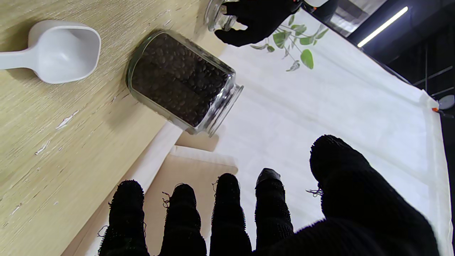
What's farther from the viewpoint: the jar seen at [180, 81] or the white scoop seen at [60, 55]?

The jar lies farther out.

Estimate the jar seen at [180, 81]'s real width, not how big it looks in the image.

Around 5.6 in across.

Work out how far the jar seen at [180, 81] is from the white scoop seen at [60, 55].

Best guess: 5.0 in.

